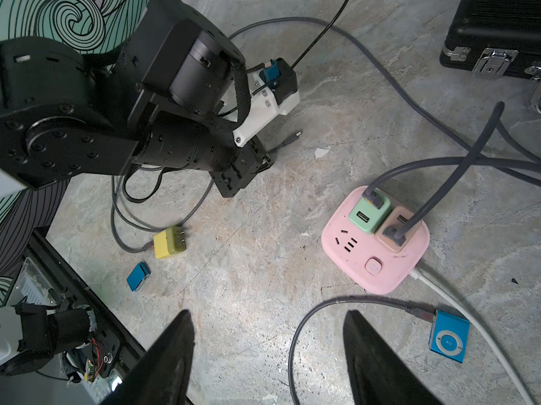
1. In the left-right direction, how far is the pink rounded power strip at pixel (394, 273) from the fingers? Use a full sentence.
The lateral move that lines the hand up with the pink rounded power strip at pixel (394, 273) is 141 mm right.
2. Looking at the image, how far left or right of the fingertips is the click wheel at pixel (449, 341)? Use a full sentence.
The TCP must translate sideways to align with the click wheel at pixel (449, 341), by 191 mm right.
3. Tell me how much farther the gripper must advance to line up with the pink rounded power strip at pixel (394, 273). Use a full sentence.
The approach-axis offset between the TCP and the pink rounded power strip at pixel (394, 273) is 137 mm.
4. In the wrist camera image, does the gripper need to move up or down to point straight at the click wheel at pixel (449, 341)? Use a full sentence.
To be aimed dead at the click wheel at pixel (449, 341), I should move in my camera view down.
